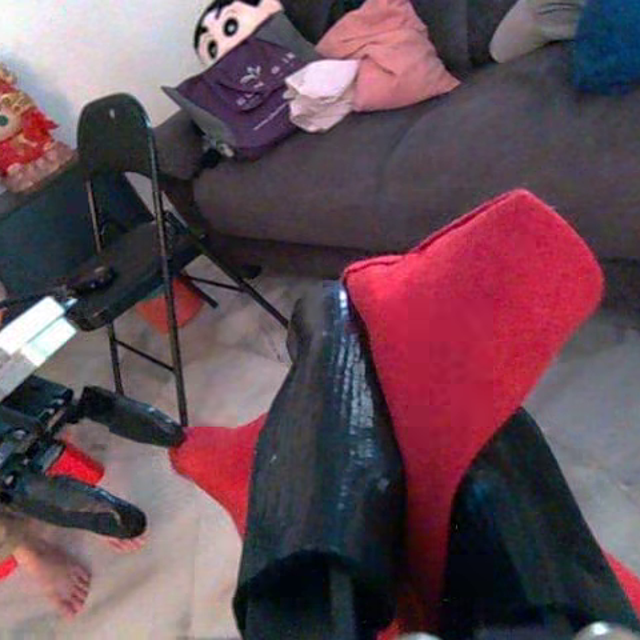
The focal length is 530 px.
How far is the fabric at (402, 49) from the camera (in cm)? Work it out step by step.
True size: about 14.8 cm
Endpoints: (358, 78), (427, 33)
Size in pixels = sqrt((427 - 358)^2 + (78 - 33)^2) = 82 px
Depth = focal length * true size / size in pixels = 530 * 14.8 / 82 = 95.7 cm
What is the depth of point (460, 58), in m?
0.952
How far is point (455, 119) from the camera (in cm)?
82.2
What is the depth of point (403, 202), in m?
0.843
